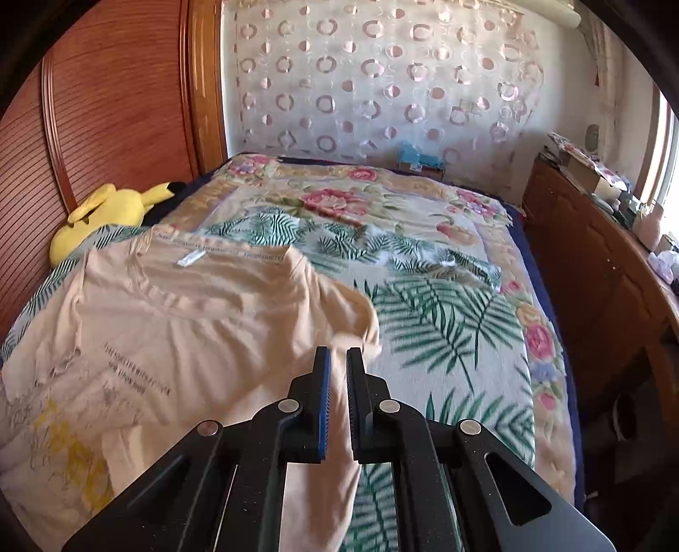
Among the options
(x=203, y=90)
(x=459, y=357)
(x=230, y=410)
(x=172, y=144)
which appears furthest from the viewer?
(x=203, y=90)

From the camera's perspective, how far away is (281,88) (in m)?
1.47

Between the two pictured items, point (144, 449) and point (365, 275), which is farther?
point (365, 275)

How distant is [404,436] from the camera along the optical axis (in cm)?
6.9

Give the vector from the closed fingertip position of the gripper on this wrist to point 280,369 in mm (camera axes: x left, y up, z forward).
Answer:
(41, -19, 46)

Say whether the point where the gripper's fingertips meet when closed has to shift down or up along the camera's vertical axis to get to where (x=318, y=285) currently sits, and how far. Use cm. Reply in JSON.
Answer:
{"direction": "up", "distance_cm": 4.0}

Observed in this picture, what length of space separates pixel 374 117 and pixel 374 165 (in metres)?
0.37

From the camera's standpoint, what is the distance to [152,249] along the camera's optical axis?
274 millimetres

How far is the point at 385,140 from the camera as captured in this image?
5.321 feet

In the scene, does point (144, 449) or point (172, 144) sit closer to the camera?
point (144, 449)

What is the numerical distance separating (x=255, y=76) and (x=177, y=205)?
1.42 meters

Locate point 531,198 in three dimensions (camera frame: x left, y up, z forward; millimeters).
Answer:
(-1377, 645, 1403)

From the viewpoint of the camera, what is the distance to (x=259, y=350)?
18.7cm

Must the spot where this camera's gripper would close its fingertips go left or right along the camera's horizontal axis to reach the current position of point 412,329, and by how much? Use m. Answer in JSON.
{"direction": "right", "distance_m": 0.062}

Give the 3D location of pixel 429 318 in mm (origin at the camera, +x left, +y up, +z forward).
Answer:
(-81, -26, 220)

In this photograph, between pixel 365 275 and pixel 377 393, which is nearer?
pixel 377 393

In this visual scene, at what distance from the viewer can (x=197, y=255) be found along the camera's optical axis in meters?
0.27

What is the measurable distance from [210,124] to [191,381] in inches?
83.81

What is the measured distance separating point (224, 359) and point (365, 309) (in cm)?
11.8

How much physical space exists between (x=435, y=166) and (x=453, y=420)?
1714mm

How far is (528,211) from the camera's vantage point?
1.44m

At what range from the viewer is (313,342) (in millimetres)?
189

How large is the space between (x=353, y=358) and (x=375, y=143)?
1.89 metres

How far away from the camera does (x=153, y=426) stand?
0.446 ft

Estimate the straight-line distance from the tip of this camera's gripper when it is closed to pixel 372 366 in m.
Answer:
0.07

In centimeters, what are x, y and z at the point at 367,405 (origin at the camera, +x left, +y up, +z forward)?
(-1.1, -4.1, 8.7)

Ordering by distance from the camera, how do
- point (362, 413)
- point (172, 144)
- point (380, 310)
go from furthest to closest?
1. point (172, 144)
2. point (380, 310)
3. point (362, 413)
